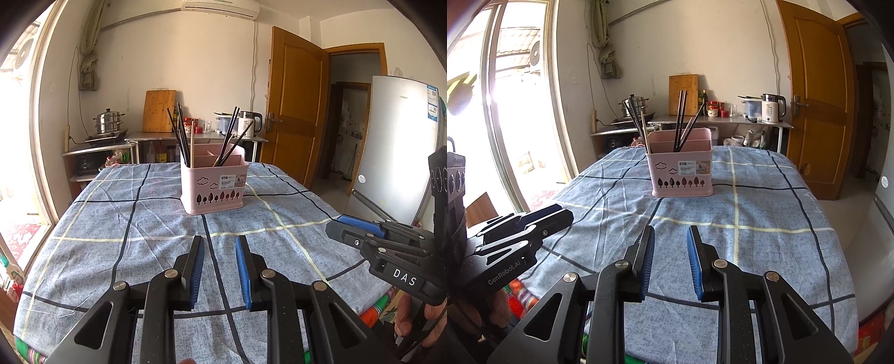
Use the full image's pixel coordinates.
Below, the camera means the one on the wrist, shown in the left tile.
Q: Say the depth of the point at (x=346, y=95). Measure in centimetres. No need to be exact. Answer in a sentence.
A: In this image, the depth of the point at (x=346, y=95) is roughly 232 centimetres.
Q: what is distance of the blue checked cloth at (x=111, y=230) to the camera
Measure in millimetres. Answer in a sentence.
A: The depth of the blue checked cloth at (x=111, y=230) is 298 millimetres.
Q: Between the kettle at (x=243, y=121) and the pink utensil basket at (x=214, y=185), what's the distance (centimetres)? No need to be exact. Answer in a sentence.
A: Measured in 3D, the distance from the kettle at (x=243, y=121) to the pink utensil basket at (x=214, y=185) is 115 centimetres.
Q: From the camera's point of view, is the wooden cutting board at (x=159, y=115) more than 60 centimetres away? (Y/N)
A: Y.
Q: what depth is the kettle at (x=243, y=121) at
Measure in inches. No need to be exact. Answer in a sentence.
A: In camera coordinates, the kettle at (x=243, y=121) has a depth of 53 inches.
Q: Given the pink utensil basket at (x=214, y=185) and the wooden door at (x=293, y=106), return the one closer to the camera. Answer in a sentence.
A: Depth-wise, of the pink utensil basket at (x=214, y=185) and the wooden door at (x=293, y=106), the nearer is the pink utensil basket.
